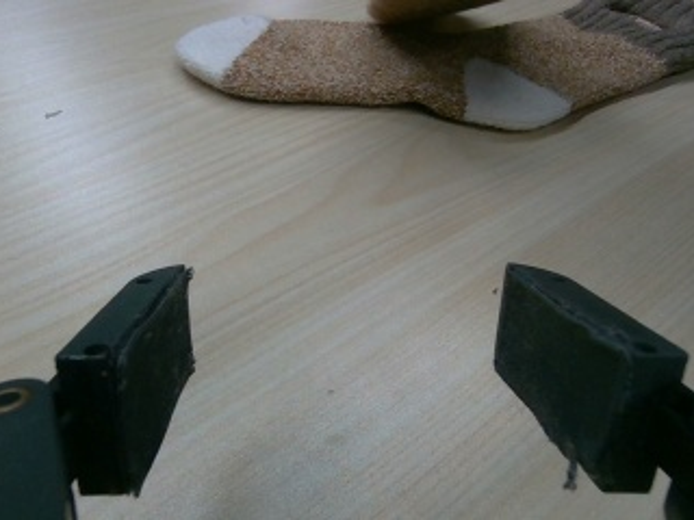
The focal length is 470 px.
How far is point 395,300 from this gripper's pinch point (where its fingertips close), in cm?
6.7

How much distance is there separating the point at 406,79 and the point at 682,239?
15.6 cm

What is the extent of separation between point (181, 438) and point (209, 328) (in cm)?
3.9

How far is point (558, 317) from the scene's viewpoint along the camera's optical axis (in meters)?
0.082

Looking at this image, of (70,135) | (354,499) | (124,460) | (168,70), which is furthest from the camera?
(168,70)

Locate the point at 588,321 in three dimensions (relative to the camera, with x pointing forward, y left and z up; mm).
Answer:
(76, -37, -10)

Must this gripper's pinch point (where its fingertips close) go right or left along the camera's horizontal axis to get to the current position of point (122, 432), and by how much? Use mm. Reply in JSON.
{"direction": "left", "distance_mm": 31}

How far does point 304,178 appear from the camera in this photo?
0.219 m

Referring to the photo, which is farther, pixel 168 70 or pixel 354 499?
pixel 168 70

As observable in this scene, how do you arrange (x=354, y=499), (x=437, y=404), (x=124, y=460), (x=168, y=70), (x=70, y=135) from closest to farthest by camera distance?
1. (x=124, y=460)
2. (x=354, y=499)
3. (x=437, y=404)
4. (x=70, y=135)
5. (x=168, y=70)

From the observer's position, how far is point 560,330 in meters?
0.081

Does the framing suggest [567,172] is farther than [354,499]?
Yes

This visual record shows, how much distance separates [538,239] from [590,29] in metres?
0.210

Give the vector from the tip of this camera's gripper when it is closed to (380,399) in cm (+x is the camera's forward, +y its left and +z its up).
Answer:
(3.7, -1.0, -3.7)

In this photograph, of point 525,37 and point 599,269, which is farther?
point 525,37

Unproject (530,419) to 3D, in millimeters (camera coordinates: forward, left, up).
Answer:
(152, -57, -50)

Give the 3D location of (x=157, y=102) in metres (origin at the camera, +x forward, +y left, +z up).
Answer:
(0.252, 0.105, 0.087)

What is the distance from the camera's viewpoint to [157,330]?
7.6 centimetres

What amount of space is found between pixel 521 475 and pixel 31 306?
171mm

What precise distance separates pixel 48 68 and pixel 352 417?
0.276 metres

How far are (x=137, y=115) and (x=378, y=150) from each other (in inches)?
5.08

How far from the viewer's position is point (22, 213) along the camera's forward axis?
18.9 cm

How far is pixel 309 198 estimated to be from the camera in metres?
0.210

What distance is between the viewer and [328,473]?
13.4 cm

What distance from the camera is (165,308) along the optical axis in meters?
0.080

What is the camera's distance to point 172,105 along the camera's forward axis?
0.252 metres

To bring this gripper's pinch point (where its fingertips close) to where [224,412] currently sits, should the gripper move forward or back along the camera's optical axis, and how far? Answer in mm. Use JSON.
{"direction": "forward", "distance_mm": 29}
